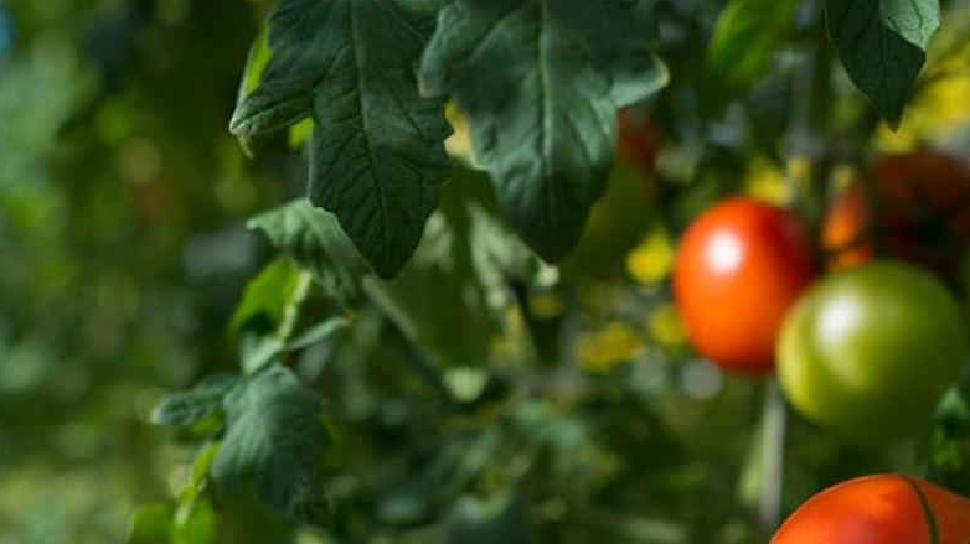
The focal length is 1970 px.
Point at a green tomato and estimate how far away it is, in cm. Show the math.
Position in the image: (872, 350)
Opposite edges: (789, 400), (953, 302)
Size in pixels = sqrt((953 - 789)^2 + (400 - 302)^2) = 191 px
Actual size: about 6.2 cm
Depth = focal length * actual size / size in pixels = 1970 * 6.2 / 191 = 63.9 cm
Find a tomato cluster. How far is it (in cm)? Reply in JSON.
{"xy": [867, 290], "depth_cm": 63.7}
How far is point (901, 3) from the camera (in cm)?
43.0
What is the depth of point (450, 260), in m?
0.623
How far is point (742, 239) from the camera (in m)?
0.689
